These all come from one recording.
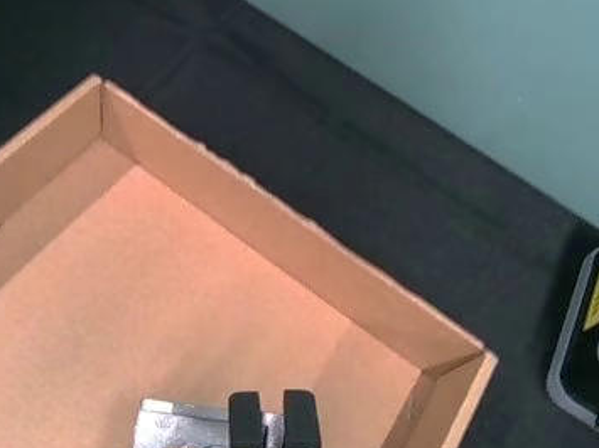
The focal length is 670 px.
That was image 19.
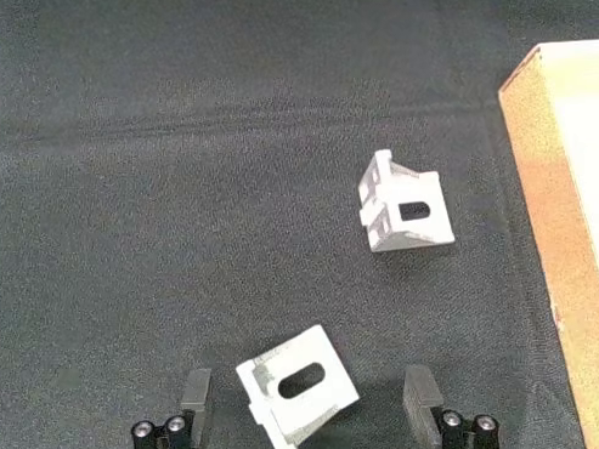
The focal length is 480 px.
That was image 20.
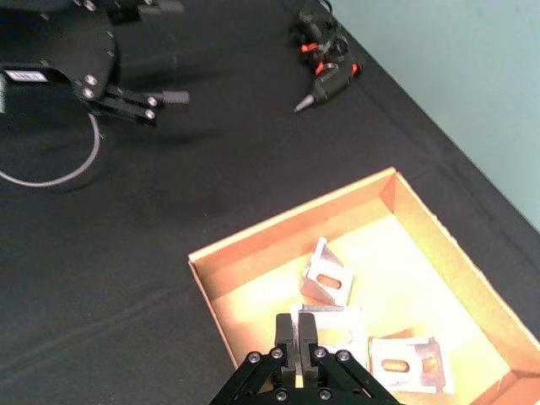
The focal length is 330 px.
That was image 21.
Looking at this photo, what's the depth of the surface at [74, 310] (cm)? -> 25 cm
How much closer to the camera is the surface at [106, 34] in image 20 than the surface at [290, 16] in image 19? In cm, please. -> 51 cm
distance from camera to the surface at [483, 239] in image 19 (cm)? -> 35 cm
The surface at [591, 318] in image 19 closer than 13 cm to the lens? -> No
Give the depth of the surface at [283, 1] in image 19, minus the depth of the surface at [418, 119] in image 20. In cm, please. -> 49 cm
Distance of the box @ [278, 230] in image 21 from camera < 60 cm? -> Yes
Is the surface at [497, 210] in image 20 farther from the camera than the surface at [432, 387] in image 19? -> No
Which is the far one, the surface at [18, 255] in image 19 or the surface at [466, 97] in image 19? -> The surface at [466, 97] in image 19
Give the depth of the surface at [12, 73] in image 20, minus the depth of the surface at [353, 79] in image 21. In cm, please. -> -19 cm
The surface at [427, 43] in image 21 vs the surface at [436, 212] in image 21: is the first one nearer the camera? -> No
